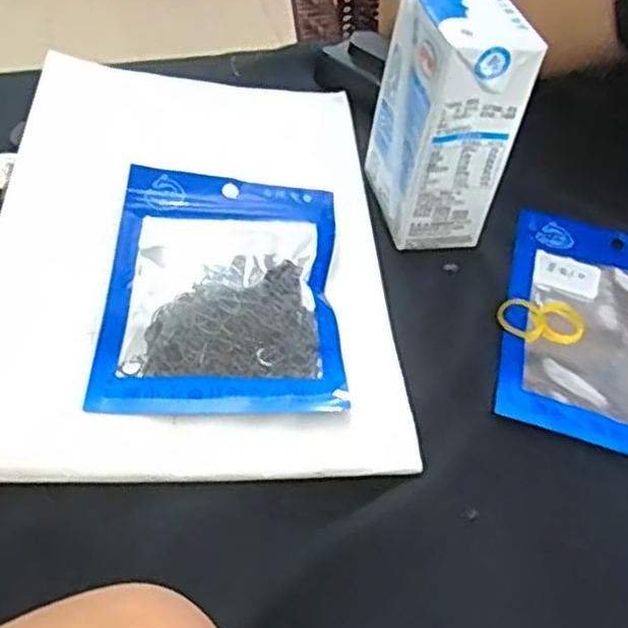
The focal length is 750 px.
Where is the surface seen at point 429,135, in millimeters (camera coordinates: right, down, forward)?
(48, -75, 314)

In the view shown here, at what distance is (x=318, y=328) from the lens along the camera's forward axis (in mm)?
305

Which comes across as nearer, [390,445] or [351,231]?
[390,445]

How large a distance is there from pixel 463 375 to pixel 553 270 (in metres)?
0.08

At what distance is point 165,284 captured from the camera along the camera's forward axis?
0.32m

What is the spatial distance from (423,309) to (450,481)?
0.284 feet

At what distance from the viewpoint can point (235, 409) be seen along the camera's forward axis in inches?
11.08

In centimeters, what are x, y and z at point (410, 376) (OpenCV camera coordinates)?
(3.8, 2.5, 30.4)

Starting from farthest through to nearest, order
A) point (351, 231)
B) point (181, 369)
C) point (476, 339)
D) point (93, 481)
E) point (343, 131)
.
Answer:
point (343, 131), point (351, 231), point (476, 339), point (181, 369), point (93, 481)

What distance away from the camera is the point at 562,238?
14.73 inches

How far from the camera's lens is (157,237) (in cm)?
33.0

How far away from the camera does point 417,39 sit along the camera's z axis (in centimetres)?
31.8

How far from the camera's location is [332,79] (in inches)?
17.35

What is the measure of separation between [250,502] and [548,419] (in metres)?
0.12

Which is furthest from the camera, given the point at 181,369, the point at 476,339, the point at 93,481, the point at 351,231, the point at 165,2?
the point at 165,2

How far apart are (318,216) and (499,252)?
9.2 cm

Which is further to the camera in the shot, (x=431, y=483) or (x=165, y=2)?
(x=165, y=2)

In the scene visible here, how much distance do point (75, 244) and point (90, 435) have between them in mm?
111

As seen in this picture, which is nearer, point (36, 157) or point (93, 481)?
point (93, 481)

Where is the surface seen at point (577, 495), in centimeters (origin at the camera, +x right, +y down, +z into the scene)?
(9.8, 6.7, 28.5)

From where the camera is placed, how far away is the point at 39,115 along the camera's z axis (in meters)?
0.37

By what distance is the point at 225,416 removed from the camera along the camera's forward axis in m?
0.28

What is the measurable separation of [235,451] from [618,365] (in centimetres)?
17.0
